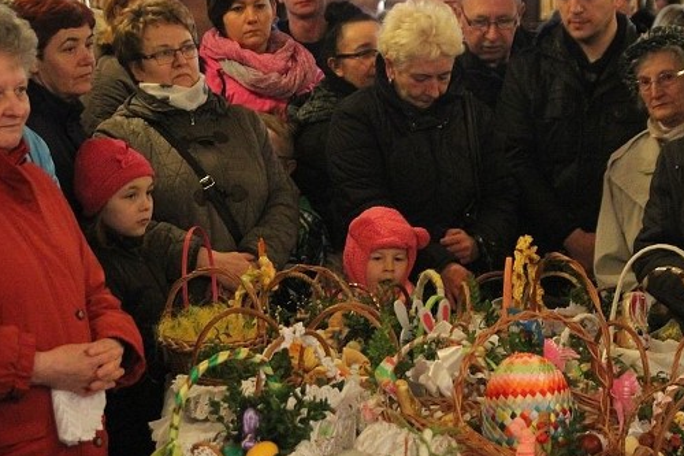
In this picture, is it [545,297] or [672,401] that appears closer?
[672,401]

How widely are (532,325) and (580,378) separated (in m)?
0.21

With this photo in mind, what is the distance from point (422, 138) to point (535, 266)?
96 cm

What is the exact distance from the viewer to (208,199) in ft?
13.4

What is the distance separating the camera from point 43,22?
3.82 meters

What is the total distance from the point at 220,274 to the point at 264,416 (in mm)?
1053

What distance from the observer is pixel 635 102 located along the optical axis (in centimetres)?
463

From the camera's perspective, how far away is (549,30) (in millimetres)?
4817

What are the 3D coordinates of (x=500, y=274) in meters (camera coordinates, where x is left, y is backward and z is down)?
(-0.43, -3.79, 0.13)

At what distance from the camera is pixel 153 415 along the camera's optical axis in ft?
12.4

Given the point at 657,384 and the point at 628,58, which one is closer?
the point at 657,384

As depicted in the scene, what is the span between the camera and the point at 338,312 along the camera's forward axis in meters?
3.45

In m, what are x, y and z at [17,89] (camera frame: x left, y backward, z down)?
(0.67, -2.84, -0.28)

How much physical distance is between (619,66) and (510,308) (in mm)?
1485

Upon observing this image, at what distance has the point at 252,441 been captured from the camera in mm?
2555

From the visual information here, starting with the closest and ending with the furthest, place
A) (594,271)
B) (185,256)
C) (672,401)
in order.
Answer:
(672,401), (185,256), (594,271)

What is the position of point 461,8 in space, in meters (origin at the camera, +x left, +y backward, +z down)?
(-0.46, -5.33, -0.84)

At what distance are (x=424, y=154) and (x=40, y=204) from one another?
1779 mm

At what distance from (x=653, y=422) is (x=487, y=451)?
0.32 m

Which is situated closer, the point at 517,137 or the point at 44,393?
the point at 44,393

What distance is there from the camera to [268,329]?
3382mm

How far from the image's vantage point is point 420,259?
431 cm

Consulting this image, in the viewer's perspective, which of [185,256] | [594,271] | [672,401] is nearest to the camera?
[672,401]
